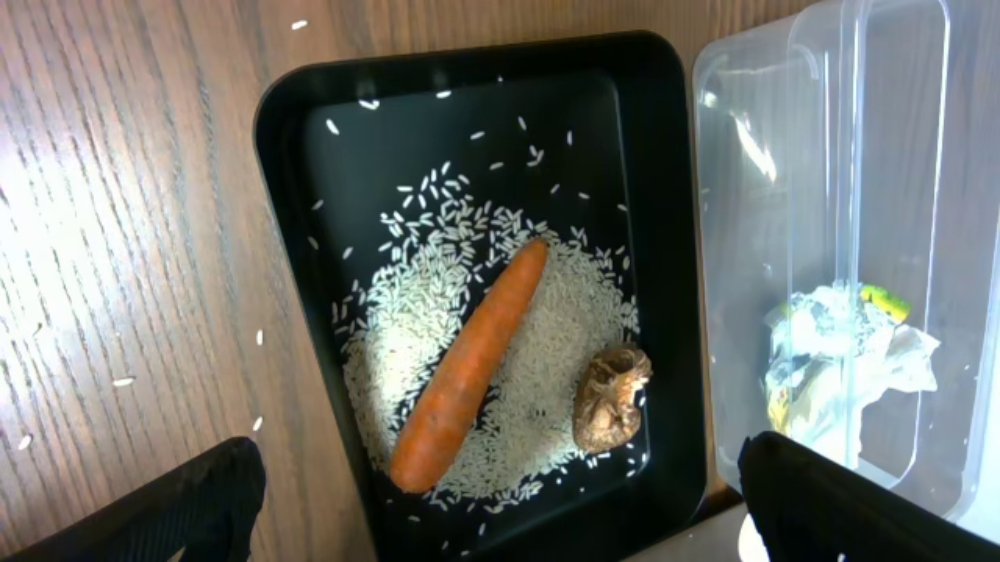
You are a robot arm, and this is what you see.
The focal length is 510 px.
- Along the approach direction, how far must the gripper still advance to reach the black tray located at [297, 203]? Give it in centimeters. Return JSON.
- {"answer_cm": 13.2}
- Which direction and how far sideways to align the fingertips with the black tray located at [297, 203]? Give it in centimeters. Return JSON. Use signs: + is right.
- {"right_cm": -8.5}
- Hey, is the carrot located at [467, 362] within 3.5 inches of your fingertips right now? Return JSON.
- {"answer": false}
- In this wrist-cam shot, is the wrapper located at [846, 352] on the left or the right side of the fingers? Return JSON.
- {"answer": "right"}
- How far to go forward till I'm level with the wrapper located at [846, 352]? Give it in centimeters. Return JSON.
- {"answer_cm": 19.6}
